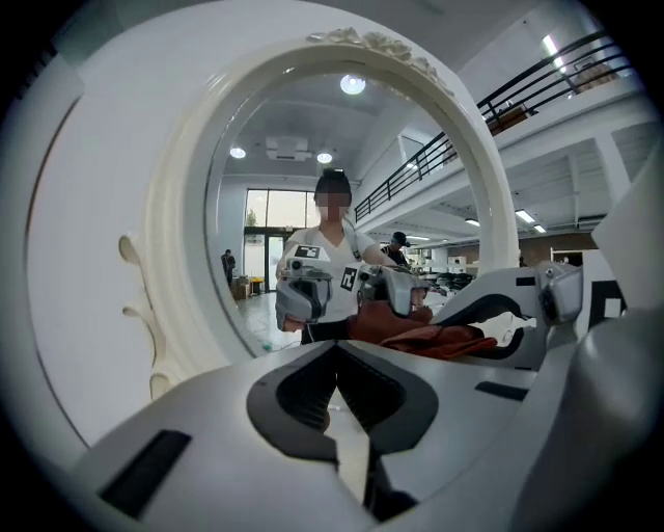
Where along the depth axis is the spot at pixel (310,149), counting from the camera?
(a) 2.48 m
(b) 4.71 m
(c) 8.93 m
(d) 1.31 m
b
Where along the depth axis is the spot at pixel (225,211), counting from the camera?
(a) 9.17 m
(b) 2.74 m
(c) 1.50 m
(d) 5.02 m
d
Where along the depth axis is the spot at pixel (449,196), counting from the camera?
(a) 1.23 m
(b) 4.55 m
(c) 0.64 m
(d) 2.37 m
d
